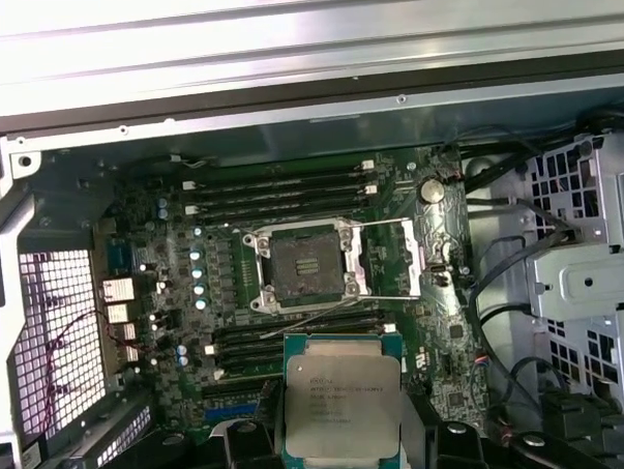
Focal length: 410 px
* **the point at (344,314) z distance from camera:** 0.35m.
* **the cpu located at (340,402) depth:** 0.15m.
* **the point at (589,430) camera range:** 0.28m.
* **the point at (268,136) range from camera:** 0.27m.
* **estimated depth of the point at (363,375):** 0.15m.
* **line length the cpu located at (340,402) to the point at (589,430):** 0.23m.
